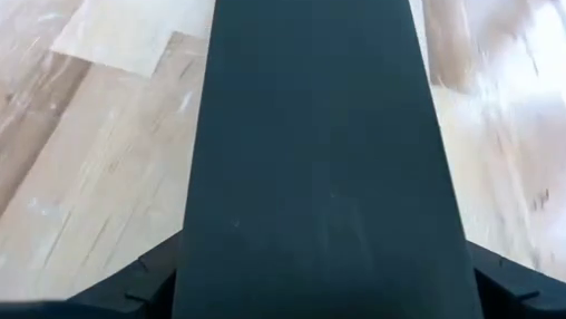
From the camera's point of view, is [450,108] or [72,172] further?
[450,108]

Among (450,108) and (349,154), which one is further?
(450,108)

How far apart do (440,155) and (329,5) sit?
50mm

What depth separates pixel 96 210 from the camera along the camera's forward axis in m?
0.125

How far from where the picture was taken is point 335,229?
0.065 meters

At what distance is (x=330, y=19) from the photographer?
0.094m

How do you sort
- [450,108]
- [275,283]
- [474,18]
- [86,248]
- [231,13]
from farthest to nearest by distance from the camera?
[474,18], [450,108], [86,248], [231,13], [275,283]

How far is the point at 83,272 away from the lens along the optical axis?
114 millimetres

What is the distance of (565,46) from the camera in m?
0.247

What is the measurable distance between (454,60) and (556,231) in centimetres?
10.5

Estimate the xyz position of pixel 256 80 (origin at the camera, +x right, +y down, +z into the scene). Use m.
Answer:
(-0.006, -0.018, 0.082)

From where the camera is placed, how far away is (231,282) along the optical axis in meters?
0.060

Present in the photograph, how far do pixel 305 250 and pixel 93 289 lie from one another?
3.8cm

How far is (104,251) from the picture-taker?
0.389ft

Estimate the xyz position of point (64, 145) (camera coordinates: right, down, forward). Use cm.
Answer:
(-8.3, -0.5, 13.5)

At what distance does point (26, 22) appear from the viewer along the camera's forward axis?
162 mm

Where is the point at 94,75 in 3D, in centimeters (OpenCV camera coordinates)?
(-8.1, -3.6, 15.5)

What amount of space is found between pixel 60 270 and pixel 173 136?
0.062 m

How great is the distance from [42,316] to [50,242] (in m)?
0.096

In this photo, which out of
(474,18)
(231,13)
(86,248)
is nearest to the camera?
(231,13)

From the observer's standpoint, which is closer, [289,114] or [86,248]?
[289,114]

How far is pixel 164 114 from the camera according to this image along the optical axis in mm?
152

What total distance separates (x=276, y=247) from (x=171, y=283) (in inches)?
0.85
